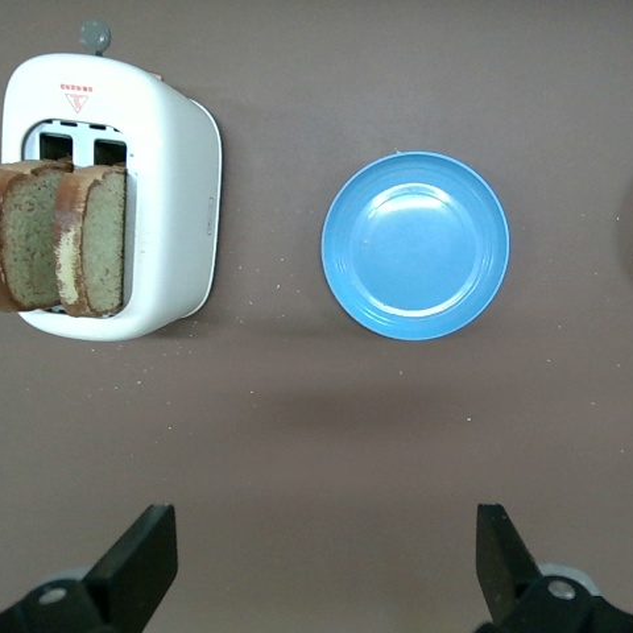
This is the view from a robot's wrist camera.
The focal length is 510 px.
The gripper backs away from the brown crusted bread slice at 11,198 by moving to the right.
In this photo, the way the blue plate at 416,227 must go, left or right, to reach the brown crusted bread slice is left.
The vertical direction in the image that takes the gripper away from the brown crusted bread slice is down.
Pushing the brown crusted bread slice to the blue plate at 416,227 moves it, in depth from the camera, farther
